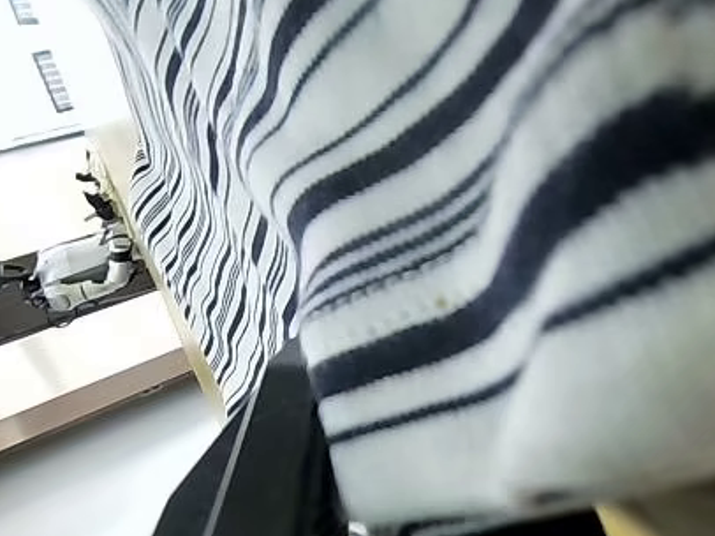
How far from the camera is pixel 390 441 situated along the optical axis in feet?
0.20

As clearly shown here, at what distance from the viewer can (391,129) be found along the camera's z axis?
0.223 feet

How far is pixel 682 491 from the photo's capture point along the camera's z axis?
6.6cm

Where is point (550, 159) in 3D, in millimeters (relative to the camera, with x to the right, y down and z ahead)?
(20, -11, 54)

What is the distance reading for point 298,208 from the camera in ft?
0.28

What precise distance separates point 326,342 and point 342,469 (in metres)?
0.01

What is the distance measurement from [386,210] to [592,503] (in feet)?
0.14

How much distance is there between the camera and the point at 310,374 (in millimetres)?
67

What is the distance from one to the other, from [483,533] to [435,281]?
0.092ft

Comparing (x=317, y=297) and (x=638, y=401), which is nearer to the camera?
(x=638, y=401)

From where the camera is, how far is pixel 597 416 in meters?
0.05

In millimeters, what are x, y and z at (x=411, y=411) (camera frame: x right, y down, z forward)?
(6, 16, 60)

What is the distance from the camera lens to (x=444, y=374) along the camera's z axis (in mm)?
59

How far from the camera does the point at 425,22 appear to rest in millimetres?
65

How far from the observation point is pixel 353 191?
7.2cm

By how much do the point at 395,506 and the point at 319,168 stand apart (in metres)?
0.05

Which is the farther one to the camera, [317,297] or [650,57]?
[317,297]

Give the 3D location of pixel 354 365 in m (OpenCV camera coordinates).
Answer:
(0.000, 0.012, 0.063)

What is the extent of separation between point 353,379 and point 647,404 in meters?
0.03

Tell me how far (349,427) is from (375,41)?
48 mm
